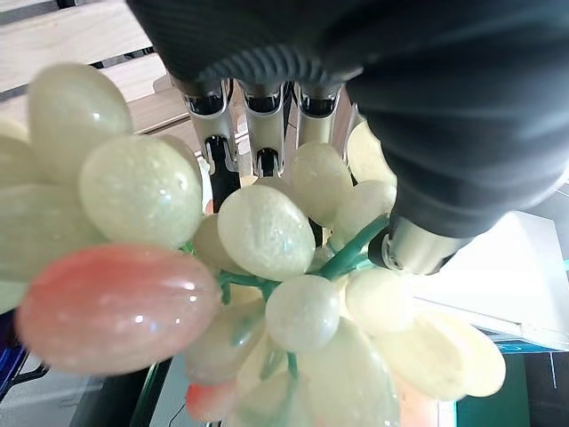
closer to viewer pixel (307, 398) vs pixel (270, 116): pixel (307, 398)
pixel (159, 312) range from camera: 3 inches
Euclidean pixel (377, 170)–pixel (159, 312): 4 inches
